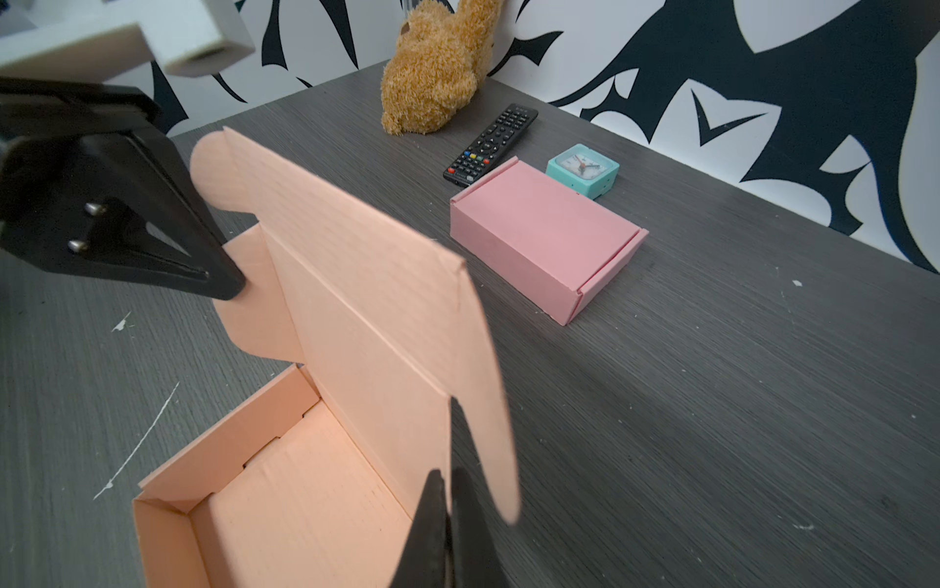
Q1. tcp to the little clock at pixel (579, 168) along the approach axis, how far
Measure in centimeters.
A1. About 33.6 centimeters.

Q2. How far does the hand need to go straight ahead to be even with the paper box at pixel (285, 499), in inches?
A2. About 2.9 inches.

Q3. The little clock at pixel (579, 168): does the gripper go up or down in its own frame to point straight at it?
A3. Up.

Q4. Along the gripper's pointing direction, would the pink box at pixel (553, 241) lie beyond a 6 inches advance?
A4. Yep.

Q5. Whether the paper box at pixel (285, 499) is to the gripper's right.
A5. Nope.

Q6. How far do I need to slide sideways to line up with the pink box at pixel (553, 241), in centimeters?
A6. Right: 9.5 centimeters.

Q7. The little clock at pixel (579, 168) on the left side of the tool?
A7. Nope.

